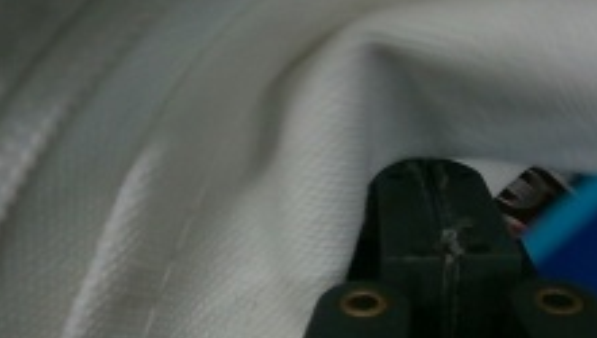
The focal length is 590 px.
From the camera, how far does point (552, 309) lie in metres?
0.066

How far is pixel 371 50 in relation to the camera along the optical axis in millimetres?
96

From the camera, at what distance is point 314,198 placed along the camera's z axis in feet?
0.309

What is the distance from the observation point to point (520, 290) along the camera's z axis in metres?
0.071

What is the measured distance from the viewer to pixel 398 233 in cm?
8.3

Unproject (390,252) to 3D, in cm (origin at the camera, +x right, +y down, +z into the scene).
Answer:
(1.3, 1.1, 7.9)

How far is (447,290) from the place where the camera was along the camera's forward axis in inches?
3.03

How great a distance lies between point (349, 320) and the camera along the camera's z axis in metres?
0.068

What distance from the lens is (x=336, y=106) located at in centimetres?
9.5

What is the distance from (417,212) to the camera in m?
0.088

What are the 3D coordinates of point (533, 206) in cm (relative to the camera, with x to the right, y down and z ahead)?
(4.8, 0.8, 11.4)

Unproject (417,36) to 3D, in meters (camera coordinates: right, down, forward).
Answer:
(0.019, -0.022, 0.094)
